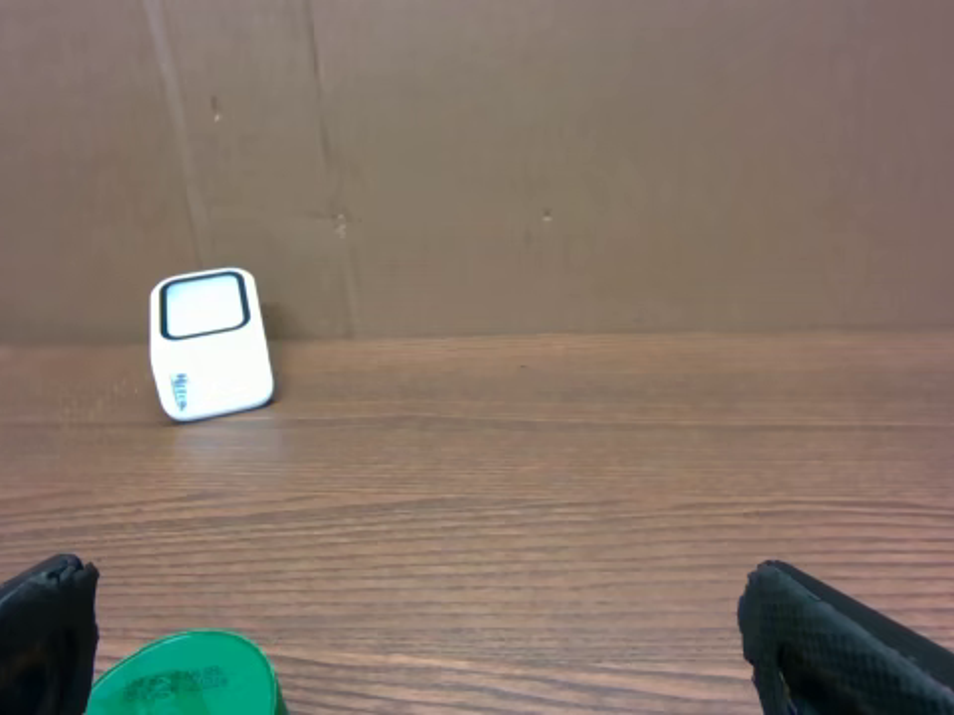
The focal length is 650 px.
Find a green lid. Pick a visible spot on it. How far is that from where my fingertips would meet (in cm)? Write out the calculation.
Where the fingertips would meet: at (434, 591), depth ≈ 9.5 cm
Green lid: at (199, 674), depth ≈ 20.7 cm
Ahead = object depth - fingertip depth = 20.7 - 9.5 = 11.2 cm
Right of the fingertips ≈ -7.6 cm
Down from the fingertips ≈ 6.9 cm
Straight-line distance = √(ahead² + right² + down²) = √(11.2² + (-7.6)² + 6.9²) = 15.2 cm
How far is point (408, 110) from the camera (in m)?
0.555
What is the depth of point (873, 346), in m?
0.555
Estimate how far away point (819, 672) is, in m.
0.077
